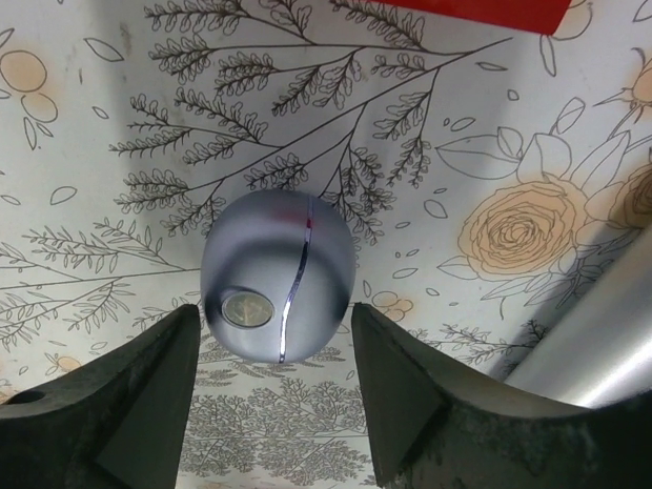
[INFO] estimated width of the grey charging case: 4.7 cm
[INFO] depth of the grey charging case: 13.0 cm
